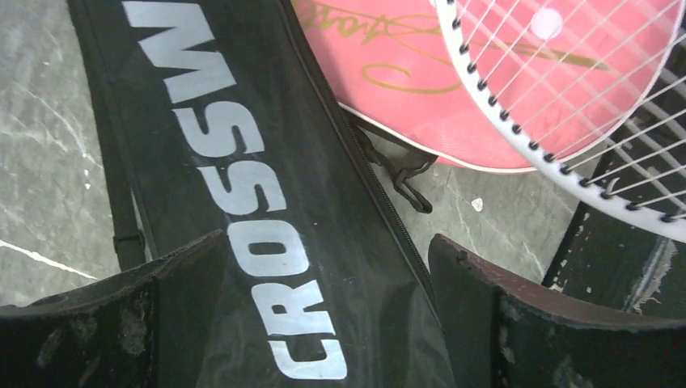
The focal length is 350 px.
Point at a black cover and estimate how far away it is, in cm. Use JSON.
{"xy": [306, 202], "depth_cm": 23.8}
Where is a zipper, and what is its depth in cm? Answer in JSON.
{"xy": [318, 80], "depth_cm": 22.0}
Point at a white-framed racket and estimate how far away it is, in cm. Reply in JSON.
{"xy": [624, 32], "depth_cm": 22.8}
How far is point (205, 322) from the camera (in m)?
0.124
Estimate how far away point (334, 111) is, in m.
0.223
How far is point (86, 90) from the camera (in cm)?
26.6
